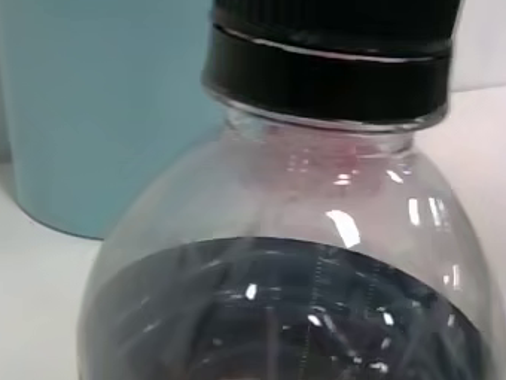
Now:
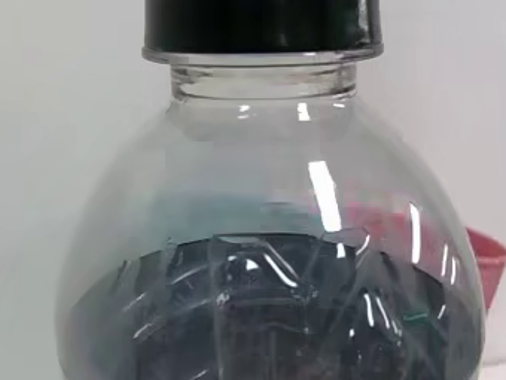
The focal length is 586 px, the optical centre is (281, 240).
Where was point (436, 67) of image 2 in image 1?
out of view
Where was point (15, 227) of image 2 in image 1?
out of view
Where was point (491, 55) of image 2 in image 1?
out of view
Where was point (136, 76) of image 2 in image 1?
out of view
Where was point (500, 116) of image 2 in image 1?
out of view
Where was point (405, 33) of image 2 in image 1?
out of view
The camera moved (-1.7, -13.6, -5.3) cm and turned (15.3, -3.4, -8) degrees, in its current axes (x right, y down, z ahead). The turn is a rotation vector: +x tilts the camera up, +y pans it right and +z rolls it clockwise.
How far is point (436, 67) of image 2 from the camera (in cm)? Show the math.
In image 1: out of view, so can't triangulate
Depth ≈ 56.8 cm
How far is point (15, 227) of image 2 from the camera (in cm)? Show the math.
In image 1: out of view, so can't triangulate
Depth ≈ 40.9 cm
